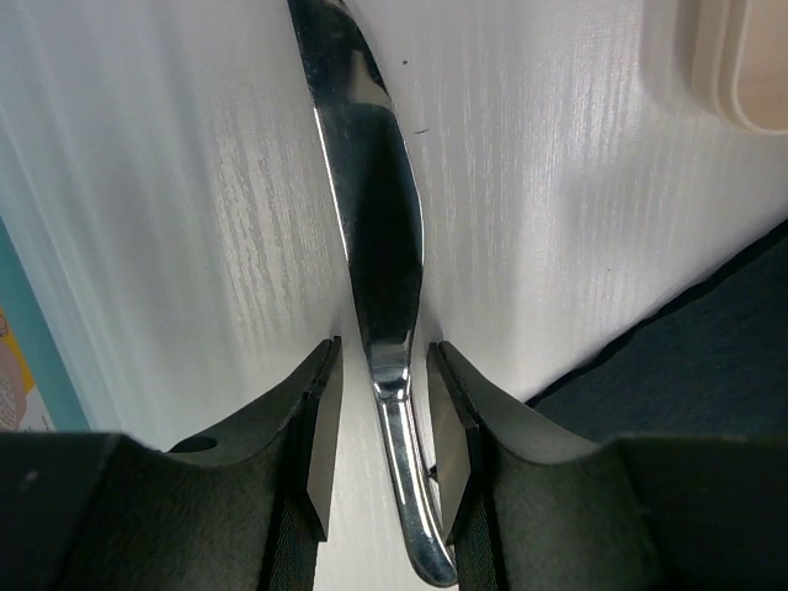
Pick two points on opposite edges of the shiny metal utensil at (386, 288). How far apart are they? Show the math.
Physical span ≈ 2.0 cm
Opposite edges: (354, 296), (421, 281)
Span in pixels = √((421 − 354)² + (296 − 281)²) = 69 px
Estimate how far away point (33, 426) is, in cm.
13.1
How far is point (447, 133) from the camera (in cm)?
12.0
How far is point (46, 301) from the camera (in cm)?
14.7
